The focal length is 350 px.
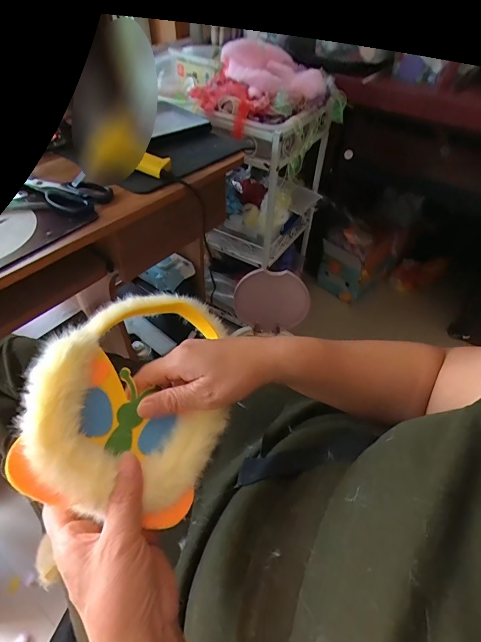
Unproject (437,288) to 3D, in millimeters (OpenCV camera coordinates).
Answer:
(762, -125, 1354)

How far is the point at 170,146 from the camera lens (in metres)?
0.723

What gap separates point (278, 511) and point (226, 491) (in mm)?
77

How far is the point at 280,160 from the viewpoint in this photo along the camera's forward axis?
80.9 centimetres

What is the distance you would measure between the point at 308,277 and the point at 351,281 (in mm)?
182

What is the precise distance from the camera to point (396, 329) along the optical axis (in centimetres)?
151.1

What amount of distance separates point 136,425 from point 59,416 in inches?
2.38

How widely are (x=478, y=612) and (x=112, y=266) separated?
578 mm

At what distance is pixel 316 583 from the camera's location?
218mm

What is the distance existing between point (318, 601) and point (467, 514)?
0.329ft

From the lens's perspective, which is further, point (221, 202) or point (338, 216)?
point (338, 216)

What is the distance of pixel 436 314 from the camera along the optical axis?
140.5cm

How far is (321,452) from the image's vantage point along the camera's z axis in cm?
31.5

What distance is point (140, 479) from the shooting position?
0.252m

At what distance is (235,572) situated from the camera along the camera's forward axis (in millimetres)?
289

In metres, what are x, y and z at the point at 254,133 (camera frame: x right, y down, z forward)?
(0.030, -0.409, 0.766)

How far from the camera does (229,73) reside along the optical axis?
31.60 inches

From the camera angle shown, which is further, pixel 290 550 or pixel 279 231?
pixel 279 231

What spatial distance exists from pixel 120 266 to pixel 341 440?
17.16 inches

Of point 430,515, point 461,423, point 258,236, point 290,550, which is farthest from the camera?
point 258,236

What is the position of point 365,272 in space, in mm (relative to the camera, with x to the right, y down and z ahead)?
(468, -182, 1309)

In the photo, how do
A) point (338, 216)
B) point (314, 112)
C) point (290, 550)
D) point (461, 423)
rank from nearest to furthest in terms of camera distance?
point (461, 423)
point (290, 550)
point (314, 112)
point (338, 216)

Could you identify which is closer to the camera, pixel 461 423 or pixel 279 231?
pixel 461 423
